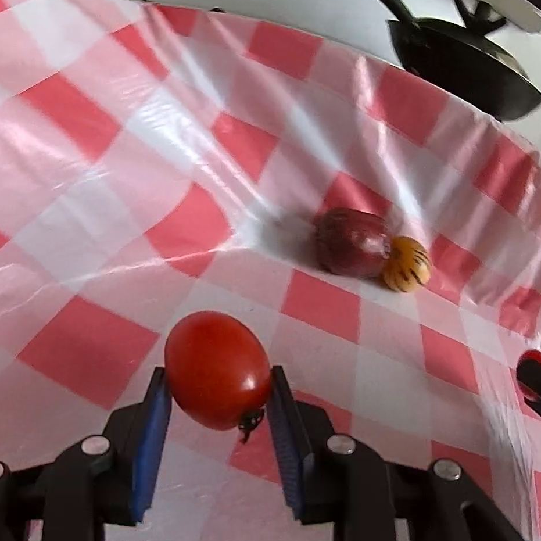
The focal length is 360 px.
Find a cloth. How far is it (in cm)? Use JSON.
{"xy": [0, 186], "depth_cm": 13.8}
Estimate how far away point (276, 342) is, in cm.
20.7
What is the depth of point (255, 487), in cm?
13.6
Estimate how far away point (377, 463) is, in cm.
7.0
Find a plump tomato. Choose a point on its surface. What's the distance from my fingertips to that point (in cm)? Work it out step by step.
Where the fingertips would meet: at (220, 383), depth ≈ 13.1 cm
Plump tomato: at (217, 365), depth ≈ 10.3 cm
Forward = object depth - fingertip depth = 10.3 - 13.1 = -2.8 cm
Right of the fingertips ≈ -0.1 cm
Down from the fingertips ≈ -1.3 cm
Straight-line distance = √(forward² + right² + down²) = √((-2.8)² + (-0.1)² + (-1.3)²) = 3.1 cm
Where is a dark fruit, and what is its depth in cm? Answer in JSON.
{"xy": [353, 242], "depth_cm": 24.7}
